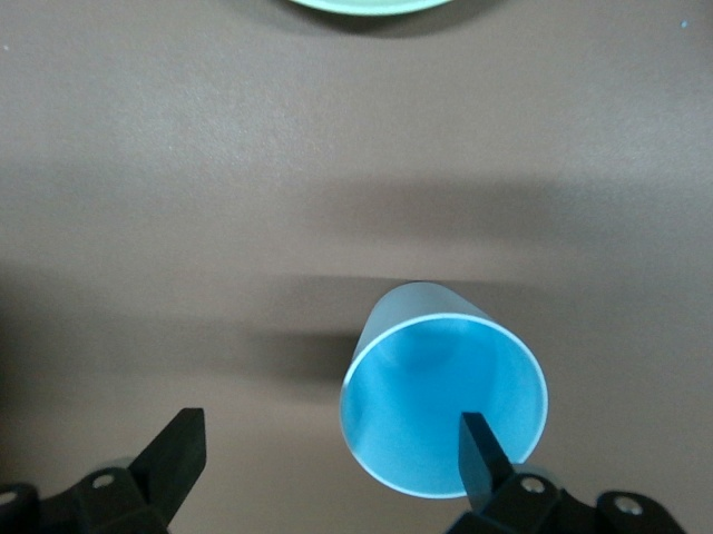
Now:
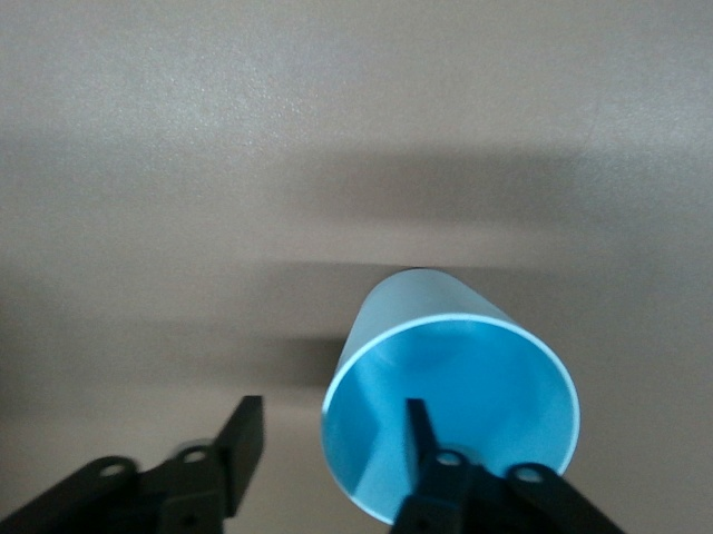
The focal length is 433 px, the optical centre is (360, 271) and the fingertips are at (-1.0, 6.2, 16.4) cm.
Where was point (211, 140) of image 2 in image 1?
[245, 173]
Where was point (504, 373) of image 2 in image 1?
[490, 369]
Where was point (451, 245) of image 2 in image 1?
[447, 262]
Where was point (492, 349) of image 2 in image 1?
[479, 346]
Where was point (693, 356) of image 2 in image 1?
[658, 360]
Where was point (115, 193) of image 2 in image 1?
[162, 215]
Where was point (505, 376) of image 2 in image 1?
[490, 372]
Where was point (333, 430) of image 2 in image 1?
[347, 408]
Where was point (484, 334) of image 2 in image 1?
[472, 332]
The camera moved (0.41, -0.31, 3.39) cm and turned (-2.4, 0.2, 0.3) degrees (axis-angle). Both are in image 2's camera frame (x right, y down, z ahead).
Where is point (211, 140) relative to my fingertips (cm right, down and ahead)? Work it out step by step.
In image 1: (245, 173)
Lens distortion: small
With the camera's turn undone = (245, 173) rotated by (2.4, -0.2, -0.3) degrees = (242, 154)
Shift in x = 242 − 211 = 31 px
Pixels from centre = 242 − 360 = -118 px
Depth = (focal length × move right − pixels from centre × move ahead) ÷ shift = (433 × 0.41 − (-118) × 3.39) ÷ 31 = (177.53 − (-400.02)) ÷ 31 = 577.55 ÷ 31 = 18.6 cm
Right of the camera = (x − centre x) × depth ÷ focal length = (211 − 360) × 18.6 ÷ 433 = -6.4 cm
Down from the camera = (y − centre y) × depth ÷ focal length = (140 − 271) × 18.6 ÷ 433 = -5.6 cm
From the fingertips = (right, down, depth) − fingertips = (-6.4, -5.6, 18.6) − (-1.0, 6.2, 16.4) = (-5.4, -11.8, 2.2) cm
Would closing now pinch that exact spot? no
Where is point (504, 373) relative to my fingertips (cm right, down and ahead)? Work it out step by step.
In image 1: (490, 369)
Lens distortion: small
With the camera's turn undone = (490, 369) rotated by (2.4, -0.2, -0.3) degrees = (488, 349)
Shift in y = 349 − 373 = -24 px
Pixels from centre = 349 − 271 = 78 px
Depth = (focal length × move down − pixels from centre × move ahead) ÷ shift = (433 × (-0.31) − 78 × 3.39) ÷ (-24) = (-134.23 − 264.42) ÷ (-24) = -398.65 ÷ (-24) = 16.6 cm
Right of the camera = (x − centre x) × depth ÷ focal length = (504 − 360) × 16.6 ÷ 433 = 5.5 cm
Down from the camera = (y − centre y) × depth ÷ focal length = (373 − 271) × 16.6 ÷ 433 = 3.9 cm
From the fingertips = (right, down, depth) − fingertips = (5.5, 3.9, 16.6) − (-1.0, 6.2, 16.4) = (6.5, -2.3, 0.2) cm
Would closing now pinch that exact spot? no
